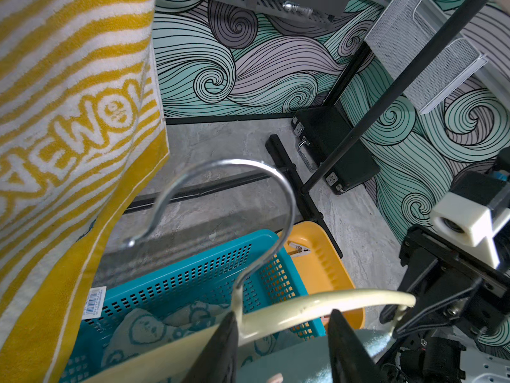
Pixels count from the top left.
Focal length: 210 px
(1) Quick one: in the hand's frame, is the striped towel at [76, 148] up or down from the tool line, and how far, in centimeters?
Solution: It's 3.9 cm up.
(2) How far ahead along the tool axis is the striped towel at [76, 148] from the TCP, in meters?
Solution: Something like 0.119 m.
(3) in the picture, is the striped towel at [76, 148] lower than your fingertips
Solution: No.
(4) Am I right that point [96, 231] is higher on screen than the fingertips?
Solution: Yes.
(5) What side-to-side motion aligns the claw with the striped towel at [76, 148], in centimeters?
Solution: I'd say 17.8 cm left.
